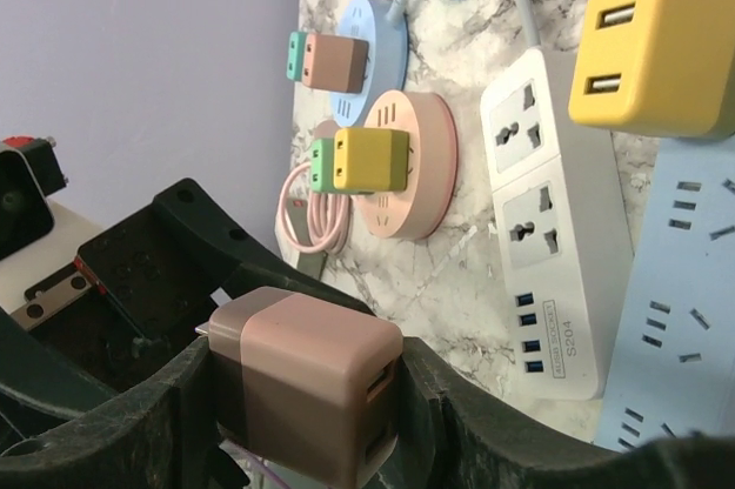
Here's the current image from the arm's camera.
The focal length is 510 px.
Input: Suppose the fingers open to 3 centimeters. Is the white power strip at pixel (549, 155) narrow enough to slip between them?
Options: Yes | No
Output: No
Input: Which horizontal direction does the yellow adapter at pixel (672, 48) take toward the teal plug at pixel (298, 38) in this image, right or left?
Options: left | right
Output: left
Input: Quick one: in the image, is the white power strip right of the teal plug or left of it?
Options: left | right
Output: right
Input: Relative to the white power strip, is the teal plug farther from or closer to the camera?
Options: closer | farther
Output: farther
Input: To reach where the yellow adapter sits, must the white power strip move closer to the camera or farther from the camera?
Options: farther | closer
Output: closer
Input: In the camera image, is the white power strip up or down from the teal plug?
Options: up | down
Output: down
